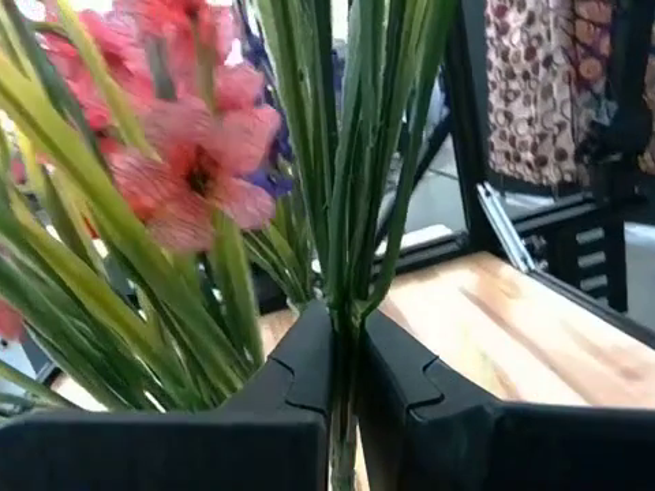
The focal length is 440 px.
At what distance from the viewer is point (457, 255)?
74.7 cm

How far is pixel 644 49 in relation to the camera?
678 millimetres

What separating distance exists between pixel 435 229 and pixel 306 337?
30.97 inches

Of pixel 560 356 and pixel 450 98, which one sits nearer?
pixel 560 356

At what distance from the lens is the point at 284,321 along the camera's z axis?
676 mm

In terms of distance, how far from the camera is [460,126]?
0.680 m

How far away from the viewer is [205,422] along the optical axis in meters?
0.033

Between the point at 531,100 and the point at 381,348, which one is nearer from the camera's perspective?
the point at 381,348

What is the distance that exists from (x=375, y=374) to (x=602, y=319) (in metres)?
0.512

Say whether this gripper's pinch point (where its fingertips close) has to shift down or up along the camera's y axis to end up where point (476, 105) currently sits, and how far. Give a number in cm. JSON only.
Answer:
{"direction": "up", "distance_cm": 22.9}

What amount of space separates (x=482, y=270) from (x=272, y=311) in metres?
0.332

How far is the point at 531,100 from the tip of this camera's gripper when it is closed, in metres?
3.436

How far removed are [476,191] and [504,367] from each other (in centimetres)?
33.5

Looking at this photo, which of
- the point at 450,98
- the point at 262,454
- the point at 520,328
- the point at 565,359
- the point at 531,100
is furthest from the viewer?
the point at 531,100

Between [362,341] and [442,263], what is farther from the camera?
[442,263]

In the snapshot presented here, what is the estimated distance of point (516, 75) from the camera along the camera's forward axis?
10.464ft

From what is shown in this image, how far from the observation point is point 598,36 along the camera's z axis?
2386 millimetres

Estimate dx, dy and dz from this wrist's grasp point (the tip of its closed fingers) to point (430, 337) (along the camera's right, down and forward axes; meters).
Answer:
(0.121, 0.092, 0.434)

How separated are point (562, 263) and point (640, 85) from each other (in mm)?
292

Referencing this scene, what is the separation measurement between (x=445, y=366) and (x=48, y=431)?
58 mm

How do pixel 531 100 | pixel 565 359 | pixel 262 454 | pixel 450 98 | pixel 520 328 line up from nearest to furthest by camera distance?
pixel 262 454
pixel 565 359
pixel 520 328
pixel 450 98
pixel 531 100

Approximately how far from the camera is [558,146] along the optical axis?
290.8 cm

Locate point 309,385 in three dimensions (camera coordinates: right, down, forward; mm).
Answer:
(-3, 21, 65)

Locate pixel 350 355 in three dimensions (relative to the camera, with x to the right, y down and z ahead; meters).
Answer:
(0.004, 0.023, 0.091)

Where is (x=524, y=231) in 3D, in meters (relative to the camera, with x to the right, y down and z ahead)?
(0.322, -0.023, 0.743)

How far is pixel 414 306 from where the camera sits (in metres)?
0.629

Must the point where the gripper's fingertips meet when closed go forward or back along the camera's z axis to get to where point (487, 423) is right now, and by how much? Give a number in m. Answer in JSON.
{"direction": "back", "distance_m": 0.067}
